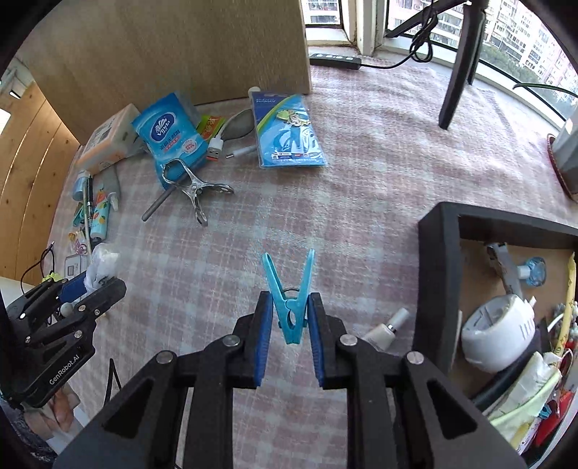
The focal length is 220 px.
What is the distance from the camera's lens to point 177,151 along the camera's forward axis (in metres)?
0.213

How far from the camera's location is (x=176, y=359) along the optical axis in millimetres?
66

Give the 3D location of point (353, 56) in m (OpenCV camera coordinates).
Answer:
(0.093, -0.269, 0.231)

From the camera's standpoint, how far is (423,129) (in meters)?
0.197

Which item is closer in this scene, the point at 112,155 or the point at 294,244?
the point at 294,244

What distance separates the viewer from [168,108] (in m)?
0.205

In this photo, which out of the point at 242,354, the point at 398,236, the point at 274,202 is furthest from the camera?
the point at 274,202

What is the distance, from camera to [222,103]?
249mm

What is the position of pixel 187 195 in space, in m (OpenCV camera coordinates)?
(-0.104, -0.046, 0.207)

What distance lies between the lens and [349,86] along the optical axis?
0.224m

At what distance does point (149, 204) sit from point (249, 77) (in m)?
0.192

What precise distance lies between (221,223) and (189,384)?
158 millimetres

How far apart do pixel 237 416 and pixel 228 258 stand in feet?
0.507

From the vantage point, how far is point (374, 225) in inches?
7.15

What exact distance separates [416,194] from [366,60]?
22.3cm

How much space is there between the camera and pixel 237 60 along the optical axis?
190 mm

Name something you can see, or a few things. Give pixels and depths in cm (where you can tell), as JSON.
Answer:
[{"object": "black storage box", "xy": [435, 260]}, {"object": "blue clothespin", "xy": [292, 307], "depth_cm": 11.3}]

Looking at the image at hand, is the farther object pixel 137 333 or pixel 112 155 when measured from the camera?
pixel 112 155
